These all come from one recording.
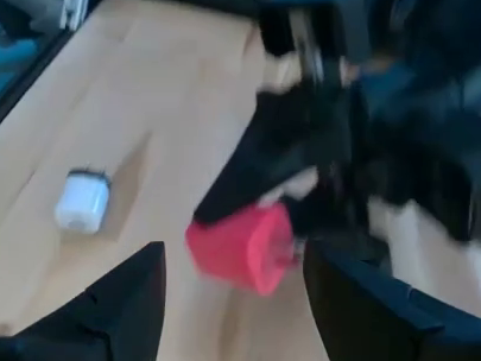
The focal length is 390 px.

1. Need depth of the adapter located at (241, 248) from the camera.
163 mm
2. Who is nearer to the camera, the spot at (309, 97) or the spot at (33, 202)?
The spot at (309, 97)
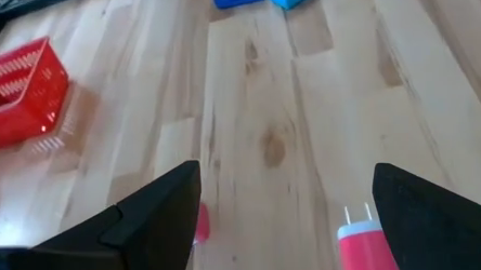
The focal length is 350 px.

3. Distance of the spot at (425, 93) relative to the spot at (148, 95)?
268 mm
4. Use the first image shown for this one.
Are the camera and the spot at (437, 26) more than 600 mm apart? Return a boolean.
False
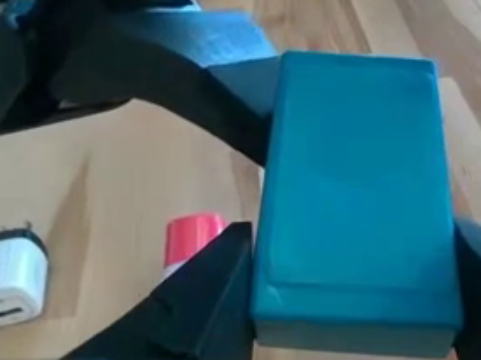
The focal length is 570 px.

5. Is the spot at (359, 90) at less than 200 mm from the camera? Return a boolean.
True
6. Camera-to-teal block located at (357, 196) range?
98 mm
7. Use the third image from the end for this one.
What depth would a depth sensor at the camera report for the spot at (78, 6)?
419 mm
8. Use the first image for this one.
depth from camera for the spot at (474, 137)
187 mm
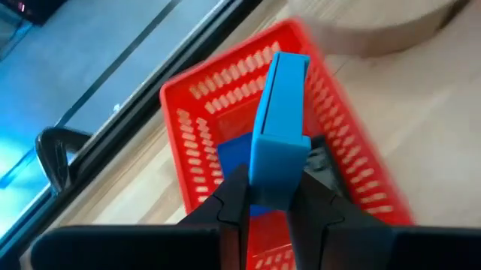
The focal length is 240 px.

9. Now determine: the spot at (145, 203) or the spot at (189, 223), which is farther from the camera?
The spot at (145, 203)
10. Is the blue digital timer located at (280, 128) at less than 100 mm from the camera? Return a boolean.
True
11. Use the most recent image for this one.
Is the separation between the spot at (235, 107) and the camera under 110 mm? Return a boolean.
False
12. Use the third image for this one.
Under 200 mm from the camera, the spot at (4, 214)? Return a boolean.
False
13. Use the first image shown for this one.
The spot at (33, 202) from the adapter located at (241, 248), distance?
187 mm
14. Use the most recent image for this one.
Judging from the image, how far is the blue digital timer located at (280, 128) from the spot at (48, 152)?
271 mm
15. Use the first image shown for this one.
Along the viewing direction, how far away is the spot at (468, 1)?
203 mm
